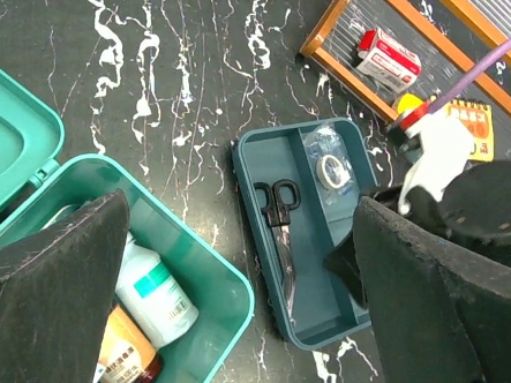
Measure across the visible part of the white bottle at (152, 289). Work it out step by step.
Actual size ≈ 4.1 cm
Endpoints: (126, 308), (172, 276)
Size in the image = √((172 − 126)² + (308 − 276)²) = 56 px
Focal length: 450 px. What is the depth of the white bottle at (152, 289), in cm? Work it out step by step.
Distance from the camera = focal length × actual size ÷ size in the image = 450 × 4.1 ÷ 56 = 32.9 cm
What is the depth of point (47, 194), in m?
0.289
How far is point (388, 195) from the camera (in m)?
0.347
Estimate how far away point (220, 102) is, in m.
0.481
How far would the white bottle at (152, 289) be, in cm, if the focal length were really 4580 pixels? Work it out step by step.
Distance from the camera = focal length × actual size ÷ size in the image = 4580 × 4.1 ÷ 56 = 335.3 cm
